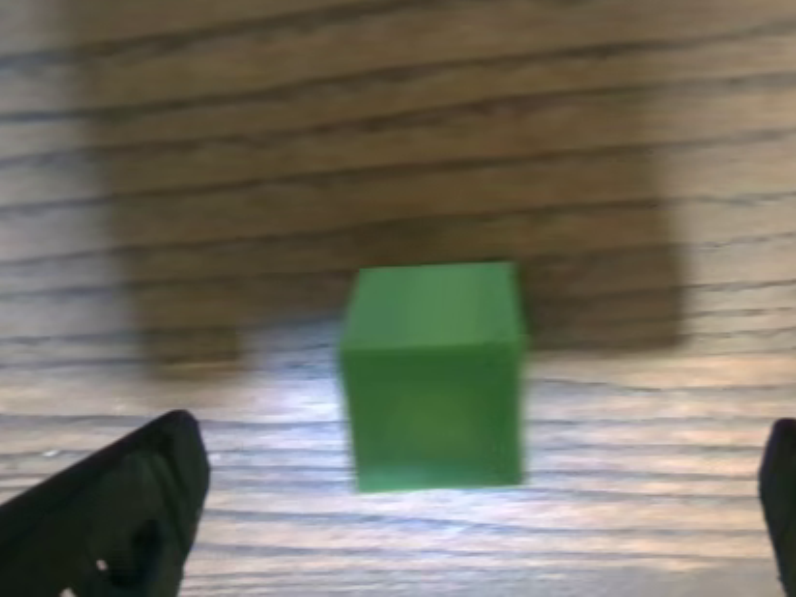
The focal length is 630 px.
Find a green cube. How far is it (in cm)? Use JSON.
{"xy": [429, 375], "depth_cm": 9.0}
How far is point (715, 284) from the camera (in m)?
0.118
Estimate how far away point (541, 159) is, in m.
0.106
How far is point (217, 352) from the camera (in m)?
0.118
